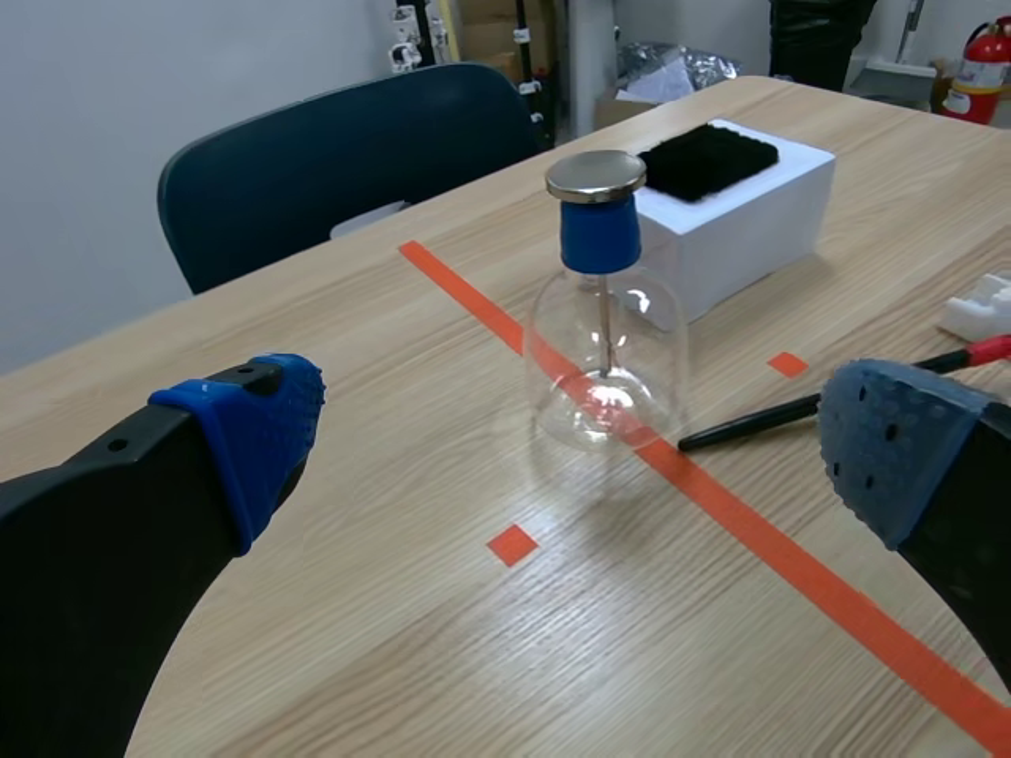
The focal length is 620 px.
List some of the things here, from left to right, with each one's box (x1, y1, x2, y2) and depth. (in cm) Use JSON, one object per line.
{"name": "dark blue chair", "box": [158, 63, 540, 294], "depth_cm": 63.8}
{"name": "white plastic part", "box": [389, 43, 422, 73], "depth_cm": 170.9}
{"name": "white plastic part", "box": [390, 6, 420, 44], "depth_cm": 170.3}
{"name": "cardboard box", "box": [463, 21, 556, 71], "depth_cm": 228.9}
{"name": "clear glass bottle", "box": [524, 150, 689, 450], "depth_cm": 31.9}
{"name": "cardboard box", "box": [594, 90, 657, 129], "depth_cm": 218.3}
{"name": "clear plastic bag", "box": [618, 43, 742, 103], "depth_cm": 213.5}
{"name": "white foam box", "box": [637, 120, 836, 321], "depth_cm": 41.1}
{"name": "black pen", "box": [678, 335, 1011, 452], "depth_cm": 34.9}
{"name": "red fire extinguisher", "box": [941, 16, 1011, 125], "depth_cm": 219.1}

